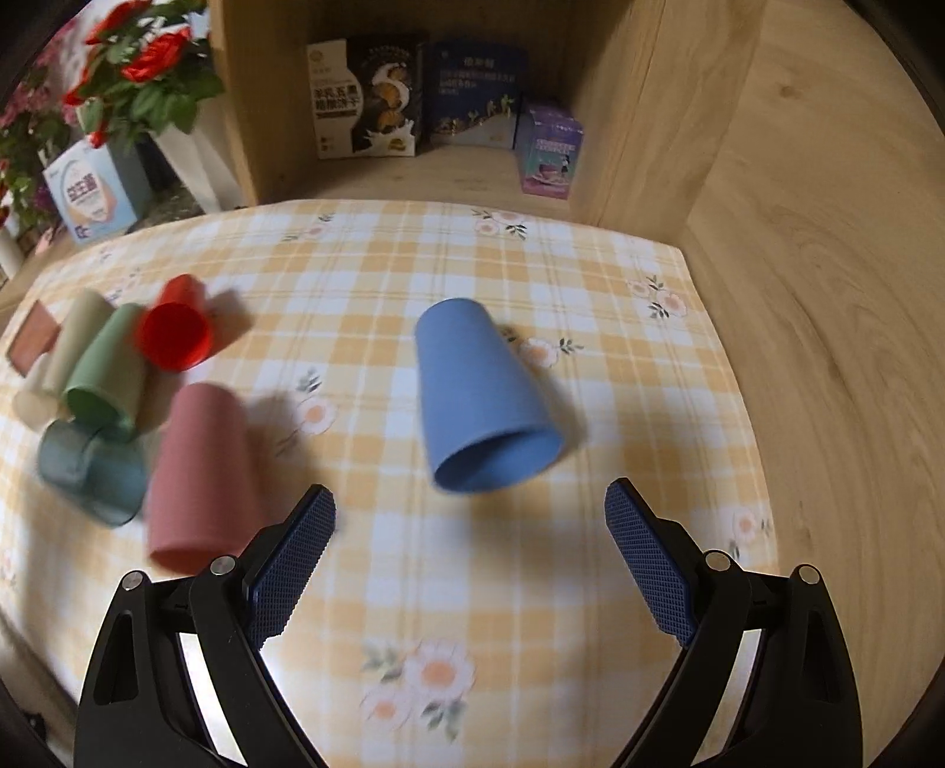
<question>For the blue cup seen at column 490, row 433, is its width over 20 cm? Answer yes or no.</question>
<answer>No.</answer>
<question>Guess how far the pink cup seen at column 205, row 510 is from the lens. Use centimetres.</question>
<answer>The range from the camera to the pink cup seen at column 205, row 510 is 13.2 cm.</answer>
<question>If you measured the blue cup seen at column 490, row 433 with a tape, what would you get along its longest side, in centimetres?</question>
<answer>The longest visible dimension of the blue cup seen at column 490, row 433 is 12.1 cm.</answer>
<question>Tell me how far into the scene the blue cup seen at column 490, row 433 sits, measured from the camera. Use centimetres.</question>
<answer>Measured from the camera, the blue cup seen at column 490, row 433 is 16.2 cm away.</answer>
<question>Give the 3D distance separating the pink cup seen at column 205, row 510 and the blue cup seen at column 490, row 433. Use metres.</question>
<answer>Taking depth into account, the pink cup seen at column 205, row 510 and the blue cup seen at column 490, row 433 are 0.141 m apart.</answer>
